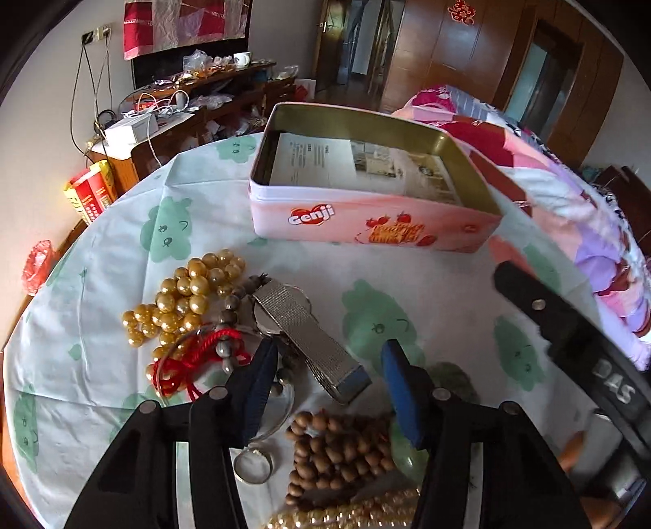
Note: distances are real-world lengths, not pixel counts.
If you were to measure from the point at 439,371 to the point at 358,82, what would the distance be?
179.85 inches

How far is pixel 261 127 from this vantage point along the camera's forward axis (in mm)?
1365

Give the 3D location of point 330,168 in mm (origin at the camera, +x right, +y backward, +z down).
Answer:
(3, -227, -110)

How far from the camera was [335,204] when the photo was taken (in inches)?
5.94

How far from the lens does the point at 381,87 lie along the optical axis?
2410mm

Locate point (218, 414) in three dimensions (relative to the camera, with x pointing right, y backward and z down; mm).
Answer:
(-34, -65, 42)

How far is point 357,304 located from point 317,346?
0.049m

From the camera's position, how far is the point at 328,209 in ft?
0.508

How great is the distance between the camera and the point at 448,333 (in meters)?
0.151

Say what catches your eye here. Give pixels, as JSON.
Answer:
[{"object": "metal watch band", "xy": [309, 334]}]

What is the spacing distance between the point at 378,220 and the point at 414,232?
32mm

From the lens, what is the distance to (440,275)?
0.179m

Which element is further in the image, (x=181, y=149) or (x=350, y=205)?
(x=181, y=149)

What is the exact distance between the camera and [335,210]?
6.13 inches

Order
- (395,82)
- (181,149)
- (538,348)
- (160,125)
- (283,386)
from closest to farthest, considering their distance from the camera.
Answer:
(283,386) → (538,348) → (160,125) → (181,149) → (395,82)

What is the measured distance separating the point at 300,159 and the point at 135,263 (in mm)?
178

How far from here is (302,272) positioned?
0.164 m

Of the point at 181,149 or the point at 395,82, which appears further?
the point at 395,82
